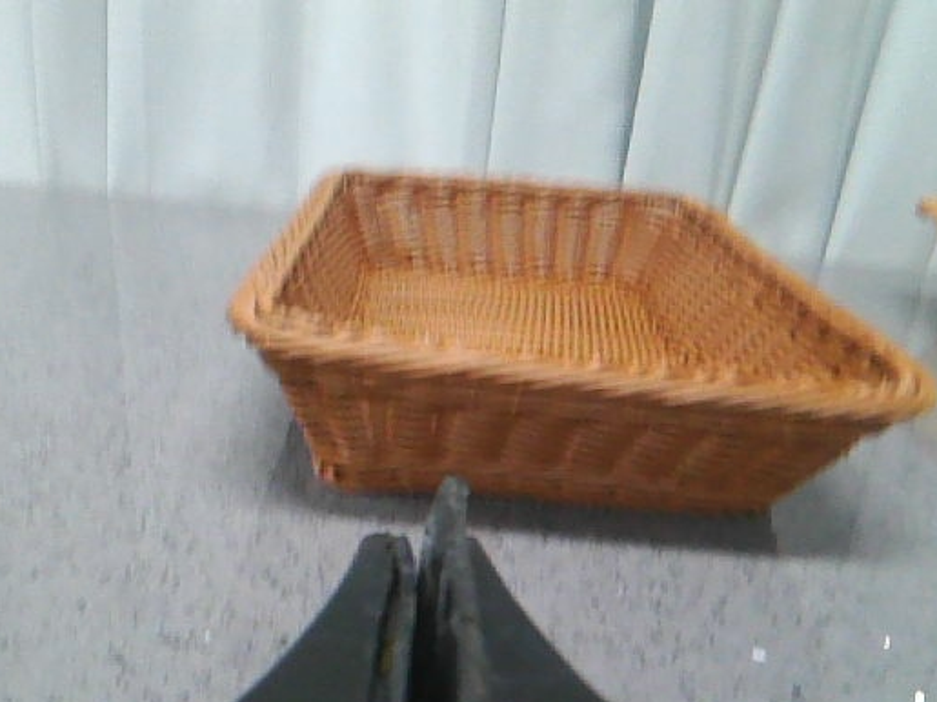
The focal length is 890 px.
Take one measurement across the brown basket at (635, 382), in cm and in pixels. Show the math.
True span ≈ 23.5 cm
Edges: (234, 324), (915, 364)
Span in pixels = √((915 - 234)² + (364 - 324)²) = 682 px
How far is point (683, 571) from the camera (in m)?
0.30
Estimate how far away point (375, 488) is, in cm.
32.5
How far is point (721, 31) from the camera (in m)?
0.71
